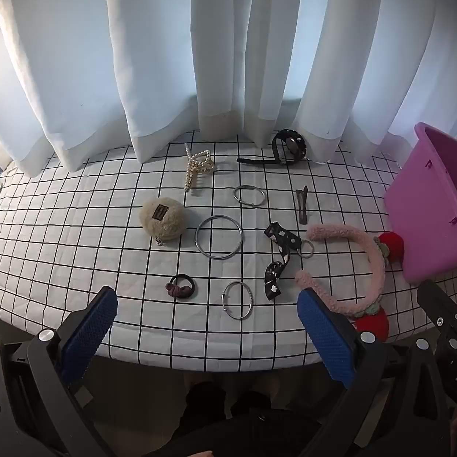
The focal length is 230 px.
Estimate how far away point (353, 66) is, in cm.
20.9
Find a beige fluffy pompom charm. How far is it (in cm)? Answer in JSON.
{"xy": [163, 217], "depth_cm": 31.7}
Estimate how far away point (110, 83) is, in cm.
33.3
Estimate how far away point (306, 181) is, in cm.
38.4
